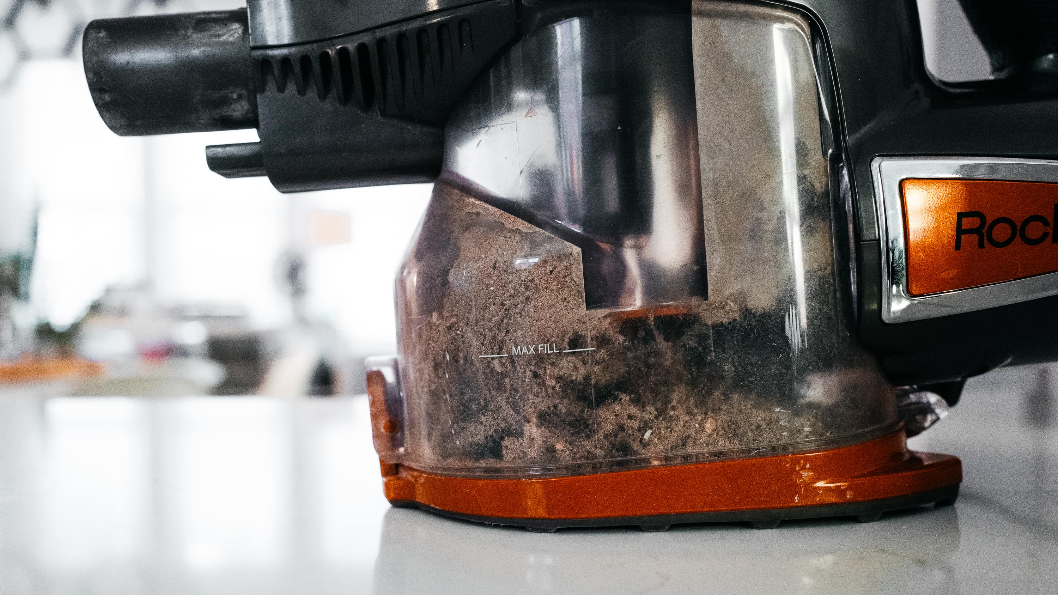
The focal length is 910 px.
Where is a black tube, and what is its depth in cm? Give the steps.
Location: (172, 72)
Endpoints: (86, 70), (251, 76)
Size in pixels = √((251 − 86)² + (76 − 70)²) = 165 px
Actual size ≈ 4.1 cm
Distance = focal length × actual size ÷ size in pixels = 910 × 4.1 ÷ 165 = 22.6 cm
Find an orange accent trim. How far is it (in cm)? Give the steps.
Location: (693, 486)
Endpoints: (388, 499), (960, 469)
Size in pixels = √((960 − 388)² + (499 − 469)²) = 573 px
Actual size ≈ 12.5 cm
Distance = focal length × actual size ÷ size in pixels = 910 × 12.5 ÷ 573 = 19.9 cm
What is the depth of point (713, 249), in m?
0.20
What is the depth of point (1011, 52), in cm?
23.5
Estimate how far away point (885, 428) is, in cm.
20.9
